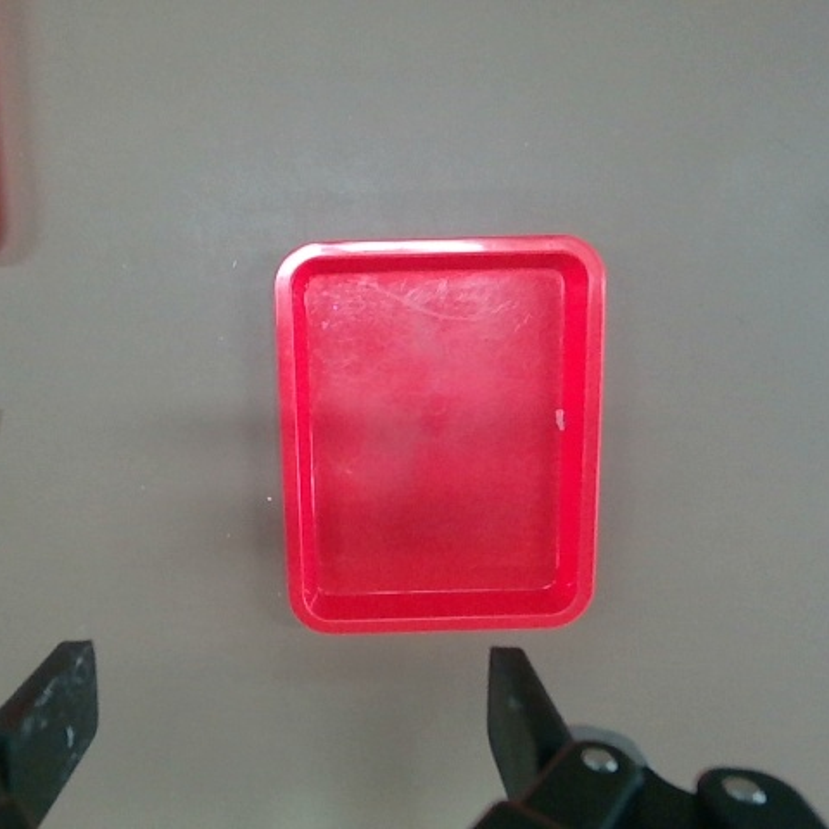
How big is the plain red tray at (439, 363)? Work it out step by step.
Real size ≈ 32.8 cm
Edge pixels: (438, 241), (449, 629)
Apparent size = √((449 - 438)² + (629 - 241)²) = 388 px
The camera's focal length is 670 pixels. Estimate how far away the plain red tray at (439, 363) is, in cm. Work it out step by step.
Depth = focal length × real size / apparent size = 670 × 32.8 / 388 = 56.6 cm
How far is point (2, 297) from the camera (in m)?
0.564
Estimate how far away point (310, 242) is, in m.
0.554
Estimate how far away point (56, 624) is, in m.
0.614
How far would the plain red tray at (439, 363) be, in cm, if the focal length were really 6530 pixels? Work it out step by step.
Depth = focal length × real size / apparent size = 6530 × 32.8 / 388 = 552.0 cm
